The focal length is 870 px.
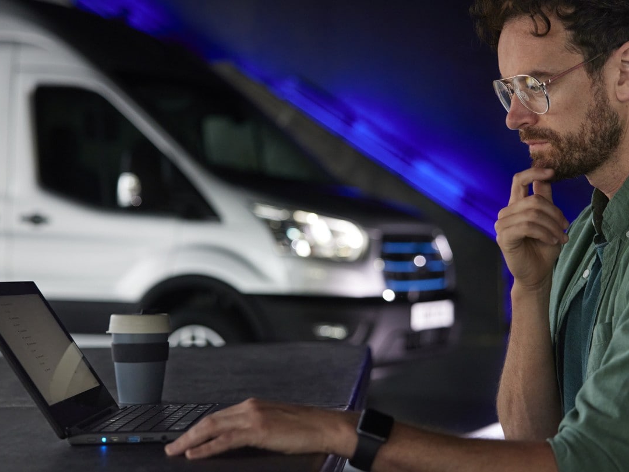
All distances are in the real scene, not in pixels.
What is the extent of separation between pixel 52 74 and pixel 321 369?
9.38 ft

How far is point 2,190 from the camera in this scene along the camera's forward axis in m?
4.07

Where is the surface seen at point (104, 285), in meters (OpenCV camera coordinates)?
(-0.96, 0.23, 4.02)

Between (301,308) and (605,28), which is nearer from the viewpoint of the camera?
(605,28)

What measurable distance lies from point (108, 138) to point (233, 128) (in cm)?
64

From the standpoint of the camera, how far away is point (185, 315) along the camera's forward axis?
397cm

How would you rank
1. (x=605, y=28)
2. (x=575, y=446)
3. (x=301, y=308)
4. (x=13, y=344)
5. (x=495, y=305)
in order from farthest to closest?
(x=495, y=305) > (x=301, y=308) > (x=605, y=28) > (x=13, y=344) > (x=575, y=446)

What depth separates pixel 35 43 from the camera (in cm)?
412

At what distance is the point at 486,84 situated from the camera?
691cm

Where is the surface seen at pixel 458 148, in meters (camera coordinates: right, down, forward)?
(1.18, -0.72, 7.08)

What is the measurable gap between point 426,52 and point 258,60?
4.61ft

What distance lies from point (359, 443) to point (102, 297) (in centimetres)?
315

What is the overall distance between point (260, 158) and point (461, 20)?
123 inches

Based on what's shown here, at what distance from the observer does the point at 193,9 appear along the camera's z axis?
7270 millimetres

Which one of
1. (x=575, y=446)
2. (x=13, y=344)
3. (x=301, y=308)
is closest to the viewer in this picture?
(x=575, y=446)

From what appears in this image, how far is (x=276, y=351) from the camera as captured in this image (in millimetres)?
1998

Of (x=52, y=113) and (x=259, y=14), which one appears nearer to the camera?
(x=52, y=113)

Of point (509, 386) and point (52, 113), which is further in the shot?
point (52, 113)

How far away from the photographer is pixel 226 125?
4369 mm

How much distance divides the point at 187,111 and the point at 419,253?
4.37 feet

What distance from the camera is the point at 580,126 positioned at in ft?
4.78

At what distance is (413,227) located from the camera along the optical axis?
13.7ft

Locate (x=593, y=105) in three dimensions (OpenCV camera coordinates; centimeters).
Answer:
(47, -22, 144)
